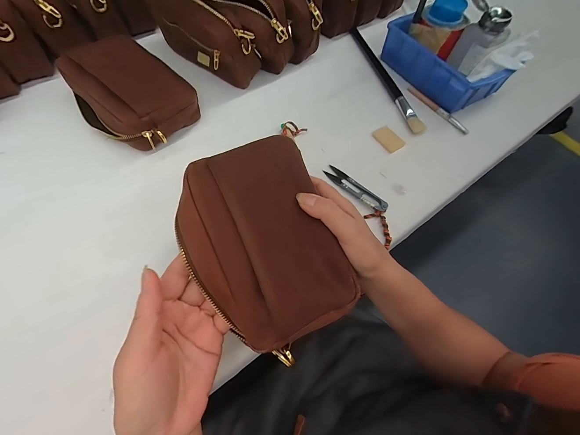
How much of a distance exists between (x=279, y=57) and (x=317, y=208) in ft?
1.074

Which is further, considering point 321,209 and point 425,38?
point 425,38

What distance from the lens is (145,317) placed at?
181 millimetres

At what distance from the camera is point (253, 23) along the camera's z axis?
0.396 m

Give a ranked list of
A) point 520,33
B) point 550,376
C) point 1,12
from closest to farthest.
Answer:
point 550,376
point 1,12
point 520,33

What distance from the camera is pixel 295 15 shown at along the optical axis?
43.8 cm

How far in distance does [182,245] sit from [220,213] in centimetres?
3.9

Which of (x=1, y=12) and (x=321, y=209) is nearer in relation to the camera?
(x=321, y=209)

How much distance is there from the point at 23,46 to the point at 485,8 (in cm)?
70.2

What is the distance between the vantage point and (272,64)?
0.463m

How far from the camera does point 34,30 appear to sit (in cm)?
40.9

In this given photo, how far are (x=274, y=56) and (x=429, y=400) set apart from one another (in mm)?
498

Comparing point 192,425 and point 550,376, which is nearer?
point 192,425

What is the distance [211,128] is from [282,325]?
1.085ft

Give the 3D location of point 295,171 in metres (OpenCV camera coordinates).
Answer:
(0.005, -0.046, 0.272)

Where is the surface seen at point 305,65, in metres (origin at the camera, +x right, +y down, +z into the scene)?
(0.029, -0.290, 0.518)

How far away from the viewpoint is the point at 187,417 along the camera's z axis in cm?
19.4

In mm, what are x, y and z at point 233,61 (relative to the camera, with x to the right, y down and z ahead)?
(-86, -236, 411)

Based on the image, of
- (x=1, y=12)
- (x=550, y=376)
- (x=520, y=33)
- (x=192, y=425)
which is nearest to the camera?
(x=192, y=425)

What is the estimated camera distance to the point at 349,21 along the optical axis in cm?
54.8

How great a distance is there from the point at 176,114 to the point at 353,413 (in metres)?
0.447

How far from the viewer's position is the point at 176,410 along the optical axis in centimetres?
18.8

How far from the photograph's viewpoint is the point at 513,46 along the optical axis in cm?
43.4
